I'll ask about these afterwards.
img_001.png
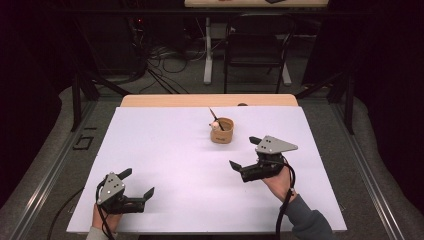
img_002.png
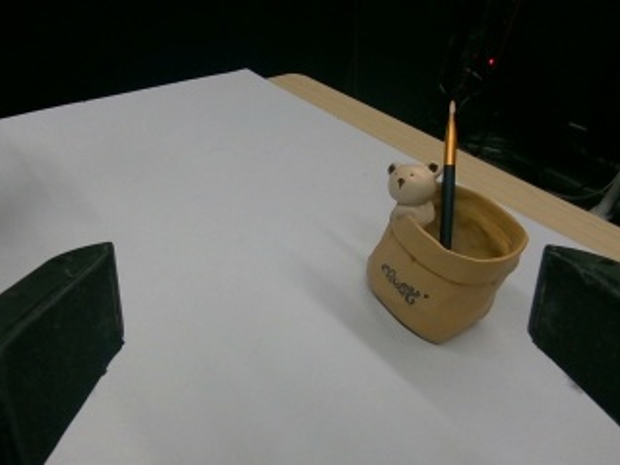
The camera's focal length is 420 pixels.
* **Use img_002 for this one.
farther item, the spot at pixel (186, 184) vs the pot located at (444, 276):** the spot at pixel (186, 184)
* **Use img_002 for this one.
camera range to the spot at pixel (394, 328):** 28.7 cm
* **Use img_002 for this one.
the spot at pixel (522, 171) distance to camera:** 185.7 cm
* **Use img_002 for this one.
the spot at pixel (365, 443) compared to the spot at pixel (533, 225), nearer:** the spot at pixel (365, 443)
